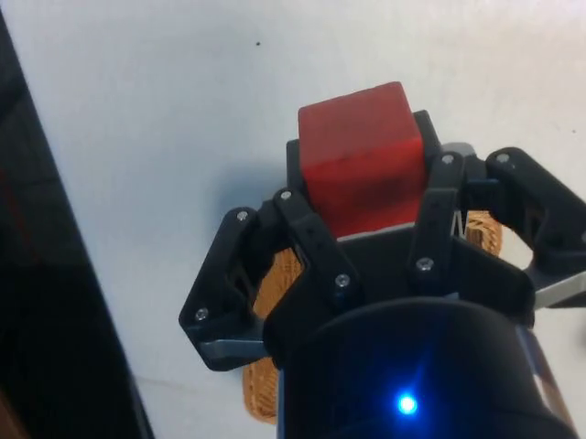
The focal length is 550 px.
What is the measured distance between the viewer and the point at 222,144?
438 millimetres

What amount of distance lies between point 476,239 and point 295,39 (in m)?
0.201

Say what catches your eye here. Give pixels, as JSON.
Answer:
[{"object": "cube", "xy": [361, 165]}]

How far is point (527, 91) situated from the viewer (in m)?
0.407

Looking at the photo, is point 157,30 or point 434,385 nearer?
point 434,385

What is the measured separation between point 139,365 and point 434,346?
574mm

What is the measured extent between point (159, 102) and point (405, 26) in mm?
183

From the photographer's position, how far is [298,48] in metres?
0.387

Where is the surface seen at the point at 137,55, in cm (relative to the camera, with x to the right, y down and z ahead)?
(-11.0, -12.2, 39.1)

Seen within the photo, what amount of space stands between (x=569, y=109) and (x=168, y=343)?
443mm

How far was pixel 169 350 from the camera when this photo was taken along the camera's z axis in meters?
0.613

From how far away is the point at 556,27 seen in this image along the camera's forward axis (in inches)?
14.80

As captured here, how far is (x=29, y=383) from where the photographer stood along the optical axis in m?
1.441

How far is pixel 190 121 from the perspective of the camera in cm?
42.5

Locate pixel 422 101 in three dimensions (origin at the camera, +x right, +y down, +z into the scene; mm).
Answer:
(94, -94, 412)

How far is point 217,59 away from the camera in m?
0.393

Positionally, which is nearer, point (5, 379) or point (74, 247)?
point (5, 379)

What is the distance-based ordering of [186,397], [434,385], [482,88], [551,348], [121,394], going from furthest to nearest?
1. [121,394]
2. [186,397]
3. [551,348]
4. [482,88]
5. [434,385]
